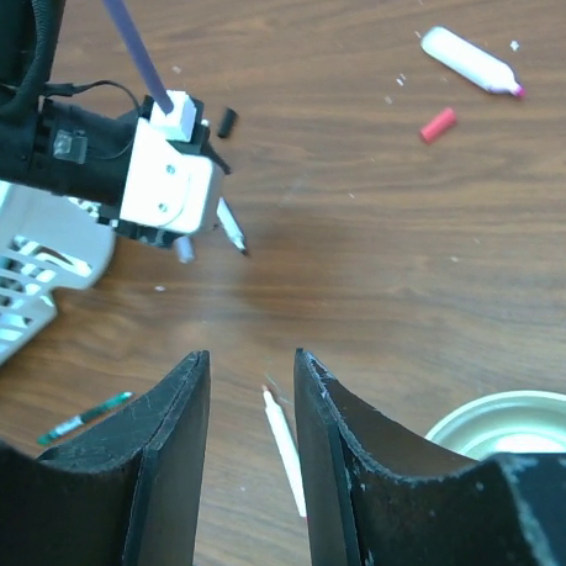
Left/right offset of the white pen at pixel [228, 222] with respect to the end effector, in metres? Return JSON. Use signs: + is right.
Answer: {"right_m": -0.024}
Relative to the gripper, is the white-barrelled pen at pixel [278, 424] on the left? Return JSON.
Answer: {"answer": false}
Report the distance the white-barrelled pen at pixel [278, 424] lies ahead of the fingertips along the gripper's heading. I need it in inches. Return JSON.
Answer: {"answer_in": 3.8}
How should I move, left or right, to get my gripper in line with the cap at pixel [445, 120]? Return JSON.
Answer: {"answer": "right"}
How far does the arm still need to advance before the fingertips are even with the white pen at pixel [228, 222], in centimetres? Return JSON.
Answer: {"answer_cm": 28.2}
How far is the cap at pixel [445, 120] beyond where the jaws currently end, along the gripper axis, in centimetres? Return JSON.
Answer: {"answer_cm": 29.5}
